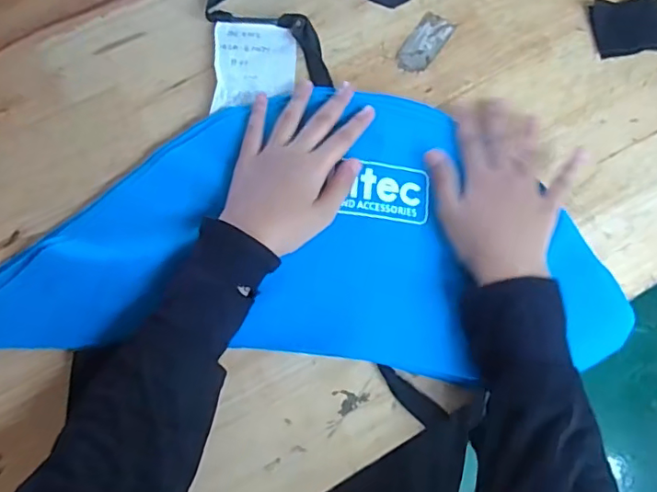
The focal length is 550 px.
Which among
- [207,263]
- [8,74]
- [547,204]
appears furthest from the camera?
[8,74]

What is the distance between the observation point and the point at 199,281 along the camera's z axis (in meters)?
0.400

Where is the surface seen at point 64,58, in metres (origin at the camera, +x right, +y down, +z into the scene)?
(-0.250, -0.177, 0.517)

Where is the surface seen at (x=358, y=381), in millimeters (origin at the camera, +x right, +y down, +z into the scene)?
(24, 109, 438)

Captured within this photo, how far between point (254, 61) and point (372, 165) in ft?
0.519

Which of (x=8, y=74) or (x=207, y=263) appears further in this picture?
(x=8, y=74)

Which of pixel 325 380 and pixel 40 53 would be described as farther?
pixel 40 53

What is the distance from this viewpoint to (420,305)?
0.447m

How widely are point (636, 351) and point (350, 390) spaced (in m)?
1.101

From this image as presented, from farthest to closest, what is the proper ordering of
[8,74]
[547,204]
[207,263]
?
[8,74] → [547,204] → [207,263]

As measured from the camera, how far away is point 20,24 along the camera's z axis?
0.527m

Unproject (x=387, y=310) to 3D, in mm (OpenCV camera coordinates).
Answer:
(49, 53, 449)

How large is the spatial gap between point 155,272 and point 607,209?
1.297ft

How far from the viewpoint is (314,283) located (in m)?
0.446

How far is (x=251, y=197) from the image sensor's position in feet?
1.412

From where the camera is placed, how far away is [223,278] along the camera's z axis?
1.310ft

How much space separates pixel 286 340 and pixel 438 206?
168 millimetres

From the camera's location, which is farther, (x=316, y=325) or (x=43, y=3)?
(x=43, y=3)

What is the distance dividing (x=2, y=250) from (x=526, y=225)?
435mm

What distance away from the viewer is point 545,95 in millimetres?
524

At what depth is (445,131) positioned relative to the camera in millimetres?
483

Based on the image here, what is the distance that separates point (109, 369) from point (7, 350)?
11.1cm

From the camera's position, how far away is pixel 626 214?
49.0 cm
